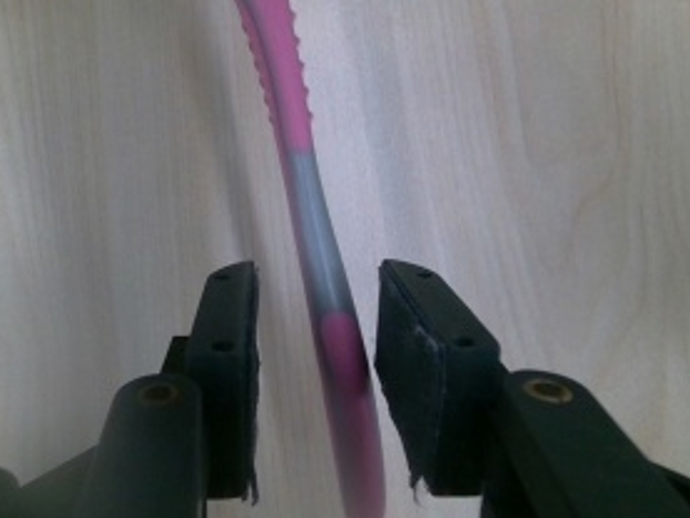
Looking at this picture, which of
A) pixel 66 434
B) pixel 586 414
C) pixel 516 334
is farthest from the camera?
pixel 516 334

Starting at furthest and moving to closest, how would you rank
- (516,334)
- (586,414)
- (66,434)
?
1. (516,334)
2. (66,434)
3. (586,414)

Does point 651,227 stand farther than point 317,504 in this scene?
Yes

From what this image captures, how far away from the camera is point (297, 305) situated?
0.152 metres

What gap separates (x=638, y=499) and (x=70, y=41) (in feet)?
0.555

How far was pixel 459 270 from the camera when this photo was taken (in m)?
0.161

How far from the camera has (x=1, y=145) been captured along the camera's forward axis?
144mm

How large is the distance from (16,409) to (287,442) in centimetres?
7.5

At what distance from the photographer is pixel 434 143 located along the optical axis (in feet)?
0.538

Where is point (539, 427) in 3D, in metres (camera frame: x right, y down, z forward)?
(0.022, 0.019, 0.065)

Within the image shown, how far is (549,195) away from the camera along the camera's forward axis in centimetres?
16.7

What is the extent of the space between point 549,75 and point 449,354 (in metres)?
0.128

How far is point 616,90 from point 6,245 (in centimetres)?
18.4

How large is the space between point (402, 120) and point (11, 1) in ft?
0.398

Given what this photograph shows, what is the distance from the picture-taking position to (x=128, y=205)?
14.8 centimetres

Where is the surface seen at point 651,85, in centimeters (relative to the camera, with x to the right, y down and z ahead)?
(9.0, -5.2, 17.6)

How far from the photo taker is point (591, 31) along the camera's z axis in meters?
0.176

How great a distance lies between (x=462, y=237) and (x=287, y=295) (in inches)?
2.08

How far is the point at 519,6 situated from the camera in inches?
6.83

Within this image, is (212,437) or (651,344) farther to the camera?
(651,344)

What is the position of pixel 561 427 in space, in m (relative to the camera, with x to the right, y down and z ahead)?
(0.024, 0.019, 0.065)

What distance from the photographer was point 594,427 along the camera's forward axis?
0.213ft

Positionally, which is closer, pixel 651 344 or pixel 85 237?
pixel 85 237
